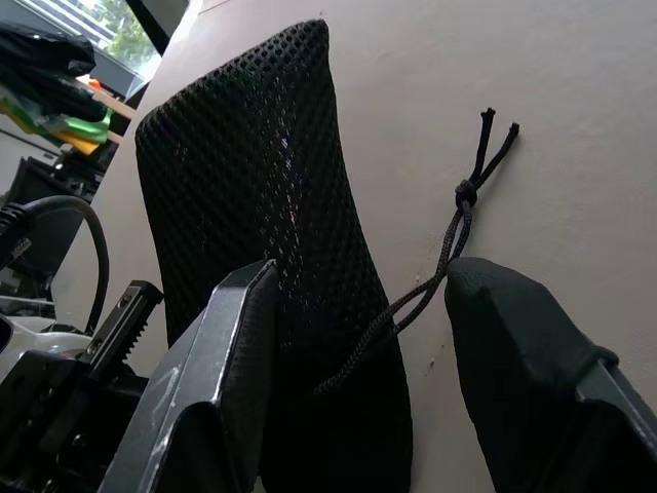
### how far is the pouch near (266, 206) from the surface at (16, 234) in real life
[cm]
9.2

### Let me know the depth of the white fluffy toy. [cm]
Not in frame.

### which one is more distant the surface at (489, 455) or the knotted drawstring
knotted drawstring

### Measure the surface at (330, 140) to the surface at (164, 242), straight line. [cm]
6.5

